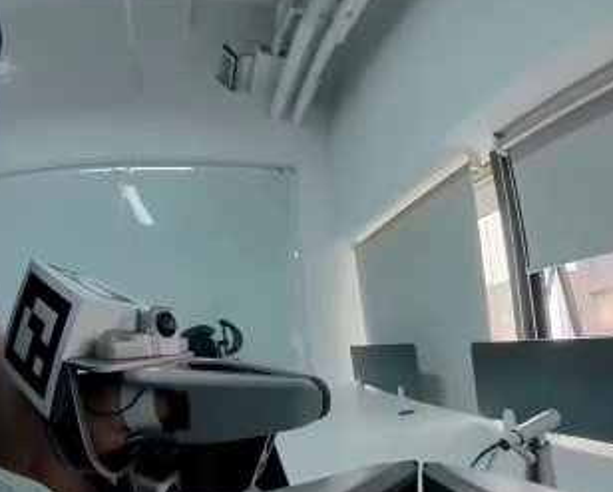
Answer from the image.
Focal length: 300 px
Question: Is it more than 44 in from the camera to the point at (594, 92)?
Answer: no

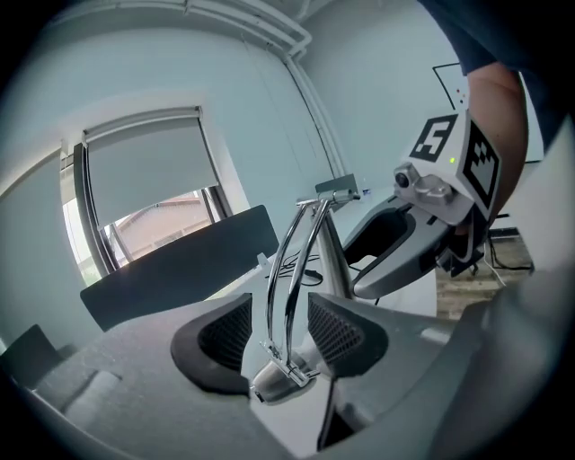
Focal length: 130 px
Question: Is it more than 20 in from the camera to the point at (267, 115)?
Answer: yes

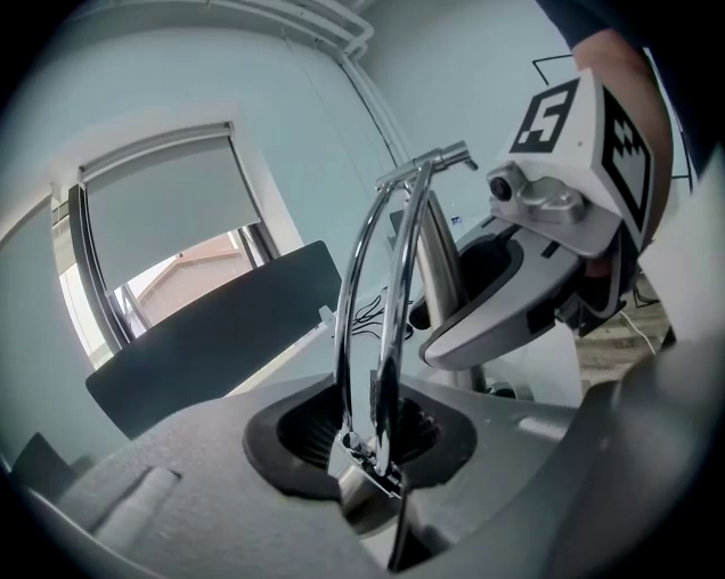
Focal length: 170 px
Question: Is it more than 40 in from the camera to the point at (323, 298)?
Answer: no

